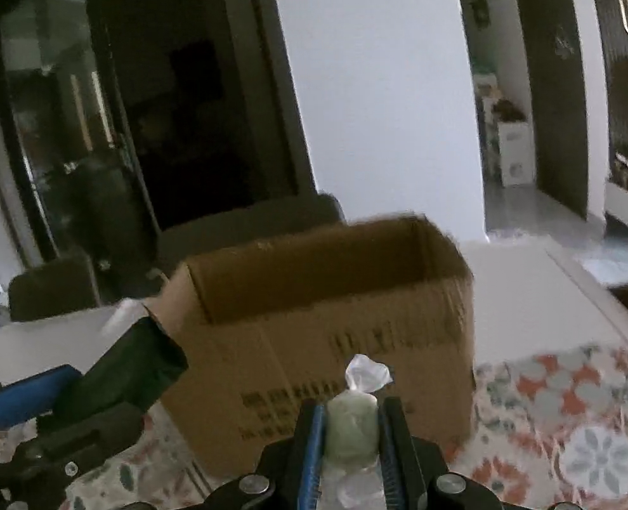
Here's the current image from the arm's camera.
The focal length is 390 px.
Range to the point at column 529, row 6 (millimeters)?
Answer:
about 2373 mm
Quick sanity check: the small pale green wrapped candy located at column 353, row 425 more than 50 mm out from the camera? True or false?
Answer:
true
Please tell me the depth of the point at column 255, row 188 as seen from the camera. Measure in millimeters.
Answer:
about 1622 mm
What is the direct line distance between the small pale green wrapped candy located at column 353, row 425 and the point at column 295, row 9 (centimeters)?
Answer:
about 135.5 cm
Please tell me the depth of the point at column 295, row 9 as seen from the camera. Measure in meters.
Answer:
about 1.135 m
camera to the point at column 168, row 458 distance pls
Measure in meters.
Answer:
about 0.331 m
